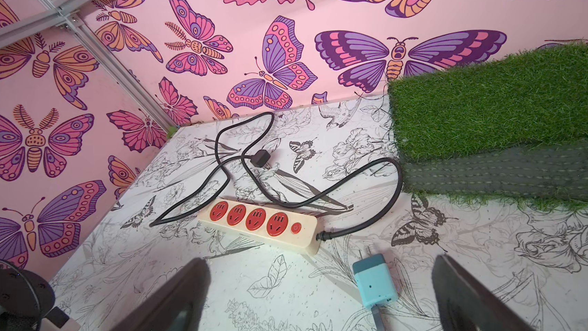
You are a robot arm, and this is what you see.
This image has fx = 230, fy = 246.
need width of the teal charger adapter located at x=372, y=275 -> 4.1cm
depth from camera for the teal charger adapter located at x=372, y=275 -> 27.5cm
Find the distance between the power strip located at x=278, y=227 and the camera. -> 35.8cm
